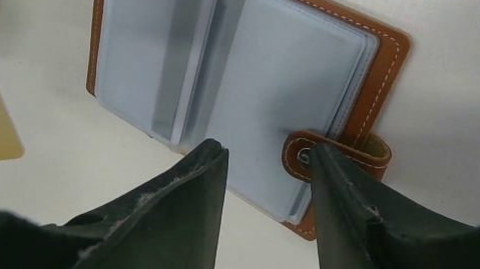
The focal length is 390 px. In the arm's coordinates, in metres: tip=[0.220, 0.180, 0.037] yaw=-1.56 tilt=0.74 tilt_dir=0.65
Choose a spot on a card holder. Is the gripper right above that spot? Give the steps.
Card holder: at (210, 47)
Spot straight below the gripper: (289, 135)
Error right in the image ≈ -0.041 m
Error up in the image ≈ 0.033 m
Image right, in the arm's axes = (cos(yaw), sin(yaw)) = (cos(-1.56), sin(-1.56)) = (0.011, -1.000)
Image up, in the arm's axes = (-sin(yaw), cos(yaw)) = (1.000, 0.011)
Move = error right * image right + error up * image up = -0.041 * (0.011, -1.000) + 0.033 * (1.000, 0.011) = (0.033, 0.041) m
New position = tip + move = (0.220, 0.180) + (0.033, 0.041) = (0.253, 0.221) m
Length of the move = sqrt(0.033^2 + 0.041^2) = 0.053 m
Lined up (within 0.02 m)? 0.053 >= 0.02, so no
